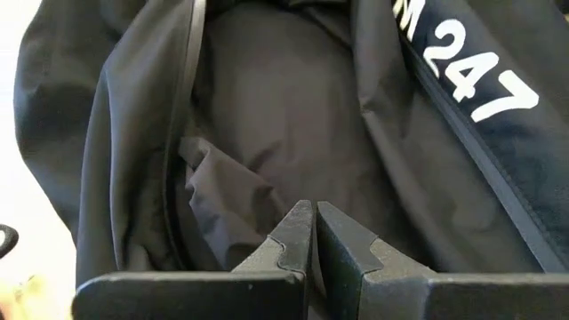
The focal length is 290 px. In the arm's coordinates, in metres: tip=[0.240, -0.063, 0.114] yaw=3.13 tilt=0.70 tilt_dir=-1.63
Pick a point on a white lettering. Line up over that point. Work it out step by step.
White lettering: pixel (467, 66)
Going straight down, the gripper lands at: (296, 236)
Offset right in the image ≈ 0.103 m
Offset up in the image ≈ 0.097 m
Image right, in the arm's axes = (cos(yaw), sin(yaw)) = (cos(3.13), sin(3.13)) = (-1.000, 0.012)
Image up, in the arm's axes = (-sin(yaw), cos(yaw)) = (-0.012, -1.000)
Move = offset right * image right + offset up * image up = 0.103 * (-1.000, 0.012) + 0.097 * (-0.012, -1.000) = (-0.104, -0.096) m
Goal = tip + move = (0.240, -0.063) + (-0.104, -0.096) = (0.136, -0.159) m
Length of the move = sqrt((-0.104)^2 + (-0.096)^2) = 0.142 m
Lined up already (within 0.02 m)? 0.142 >= 0.02, so no
